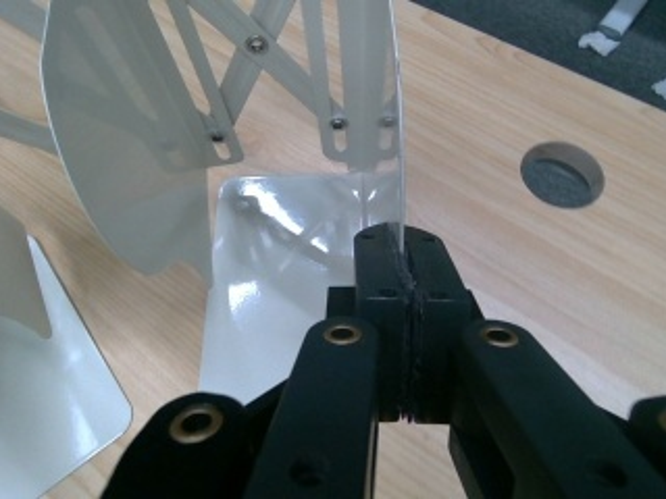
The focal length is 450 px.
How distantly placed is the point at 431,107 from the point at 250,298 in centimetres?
17.1

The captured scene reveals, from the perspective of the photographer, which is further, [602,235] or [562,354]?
[602,235]

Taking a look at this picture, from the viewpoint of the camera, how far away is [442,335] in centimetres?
8.0

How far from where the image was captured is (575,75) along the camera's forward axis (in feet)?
0.99

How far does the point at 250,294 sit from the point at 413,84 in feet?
0.59

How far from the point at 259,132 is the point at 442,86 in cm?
12.7

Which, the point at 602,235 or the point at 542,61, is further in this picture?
the point at 542,61

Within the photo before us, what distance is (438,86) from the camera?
0.999 feet

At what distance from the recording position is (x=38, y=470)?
0.21 metres

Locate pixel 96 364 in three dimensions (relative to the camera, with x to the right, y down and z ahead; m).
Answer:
(-0.119, 0.058, 0.234)

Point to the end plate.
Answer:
(375,94)

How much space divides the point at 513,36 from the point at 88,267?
126.6 cm

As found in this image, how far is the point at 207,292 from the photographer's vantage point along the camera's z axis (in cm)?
24.7

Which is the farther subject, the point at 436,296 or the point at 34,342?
the point at 34,342

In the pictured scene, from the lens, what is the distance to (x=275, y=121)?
299mm

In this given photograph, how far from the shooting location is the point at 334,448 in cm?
5.2

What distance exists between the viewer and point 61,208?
0.913ft

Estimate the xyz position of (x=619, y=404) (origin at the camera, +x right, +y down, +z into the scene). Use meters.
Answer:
(0.137, 0.074, 0.208)
